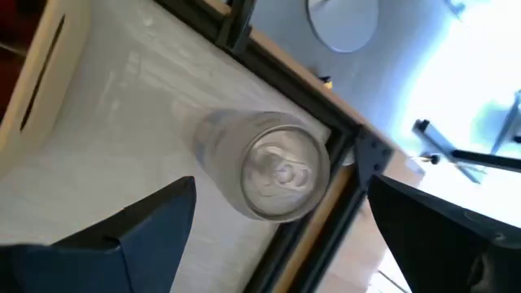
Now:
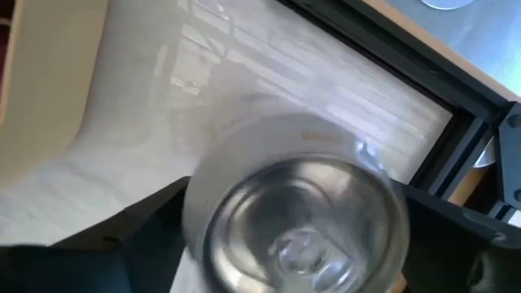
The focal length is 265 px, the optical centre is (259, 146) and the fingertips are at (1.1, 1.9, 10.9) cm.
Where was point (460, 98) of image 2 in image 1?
[332, 120]
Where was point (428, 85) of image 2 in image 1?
[314, 111]
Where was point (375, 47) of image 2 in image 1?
[280, 83]
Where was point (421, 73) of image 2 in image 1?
[309, 102]
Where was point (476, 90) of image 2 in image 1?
[340, 116]
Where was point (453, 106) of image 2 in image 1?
[330, 125]
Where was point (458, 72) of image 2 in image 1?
[331, 103]
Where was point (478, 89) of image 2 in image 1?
[341, 115]
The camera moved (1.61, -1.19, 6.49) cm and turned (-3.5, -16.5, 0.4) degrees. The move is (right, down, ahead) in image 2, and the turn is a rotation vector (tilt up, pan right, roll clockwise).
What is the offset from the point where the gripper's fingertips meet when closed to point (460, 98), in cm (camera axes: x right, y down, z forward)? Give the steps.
In image 1: (332, 120)
Lens distortion: small
Without the rotation = (332, 120) rotated by (3.5, 16.5, -0.4) degrees = (425, 98)
Shift in x = 425 - 460 = -35 px
Pixels from centre = 425 - 259 = 166 px
Depth = (focal length * move right - pixels from centre * move ahead) / shift = (265 * 1.61 - 166 * 6.49) / (-35) = (426.65 - 1077.34) / (-35) = -650.69 / (-35) = 18.6 cm
Right of the camera: about 14.3 cm
Down from the camera: about -3.5 cm
Offset = (right, down, depth) - fingertips = (14.3, -3.5, 18.6) - (1.1, 1.9, 10.9) = (13.2, -5.4, 7.7) cm
Between the fingers? no
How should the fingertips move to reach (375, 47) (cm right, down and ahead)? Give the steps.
In image 1: (280, 83)
Lens distortion: small
Without the rotation = (280, 83) rotated by (3.5, 16.5, -0.4) degrees = (361, 60)
Shift in x = 361 - 375 = -14 px
Pixels from centre = 361 - 259 = 102 px
Depth = (focal length * move right - pixels from centre * move ahead) / shift = (265 * 1.61 - 102 * 6.49) / (-14) = (426.65 - 661.98) / (-14) = -235.33 / (-14) = 16.8 cm
Right of the camera = (x - centre x) * depth / focal length = (375 - 259) * 16.8 / 265 = 7.4 cm
Down from the camera = (y - centre y) * depth / focal length = (47 - 146) * 16.8 / 265 = -6.3 cm
Offset = (right, down, depth) - fingertips = (7.4, -6.3, 16.8) - (1.1, 1.9, 10.9) = (6.3, -8.2, 5.9) cm
Between the fingers? no
